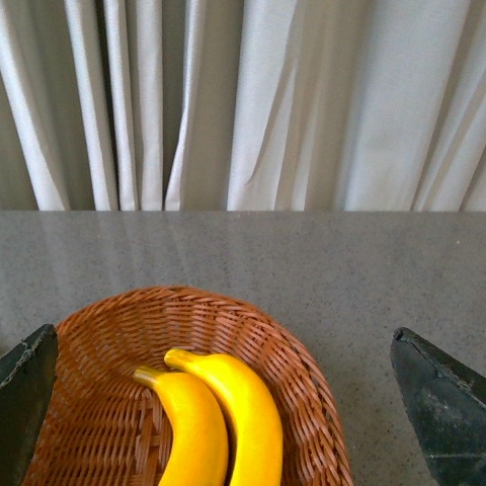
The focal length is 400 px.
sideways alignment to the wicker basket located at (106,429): left by 3 inches
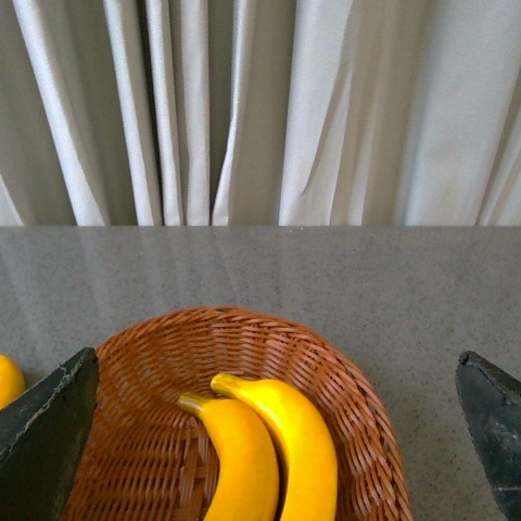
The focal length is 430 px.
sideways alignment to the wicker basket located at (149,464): left by 3 inches
